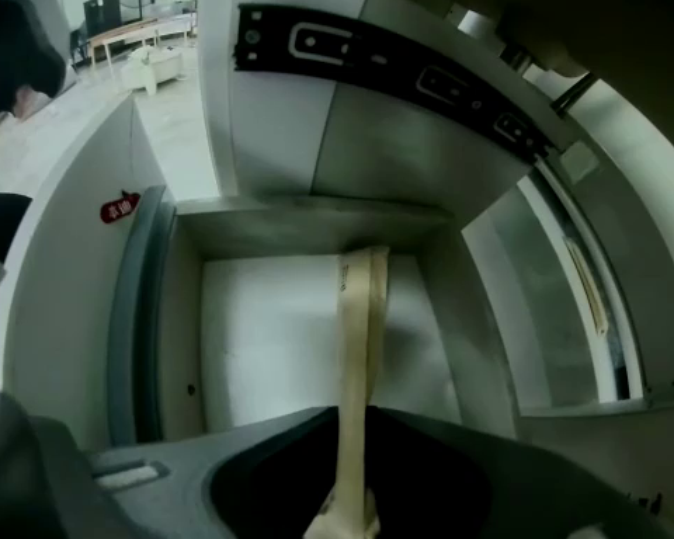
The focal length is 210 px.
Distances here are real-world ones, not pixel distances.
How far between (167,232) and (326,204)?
0.104m

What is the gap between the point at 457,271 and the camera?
0.167 metres

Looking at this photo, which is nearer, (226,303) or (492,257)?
(226,303)

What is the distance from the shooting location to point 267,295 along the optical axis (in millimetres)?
168

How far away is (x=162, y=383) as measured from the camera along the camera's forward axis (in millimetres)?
78

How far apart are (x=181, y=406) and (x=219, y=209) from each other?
0.121 m

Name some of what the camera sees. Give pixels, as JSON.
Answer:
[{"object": "thin cream strip", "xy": [355, 364]}]

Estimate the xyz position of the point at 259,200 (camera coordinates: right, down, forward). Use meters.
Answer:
(-0.053, -0.048, 0.142)

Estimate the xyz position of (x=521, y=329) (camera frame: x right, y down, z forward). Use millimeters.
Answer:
(334, 97, 295)

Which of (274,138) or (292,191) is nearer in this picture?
(274,138)

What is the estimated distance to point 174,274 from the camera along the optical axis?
0.375 ft

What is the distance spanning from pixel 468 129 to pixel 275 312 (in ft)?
0.621

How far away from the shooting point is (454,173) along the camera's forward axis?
0.150m

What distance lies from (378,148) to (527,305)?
383mm

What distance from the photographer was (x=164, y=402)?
0.076 m

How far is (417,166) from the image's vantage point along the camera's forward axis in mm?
144

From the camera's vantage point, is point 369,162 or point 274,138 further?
point 369,162

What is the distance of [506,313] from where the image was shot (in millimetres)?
311
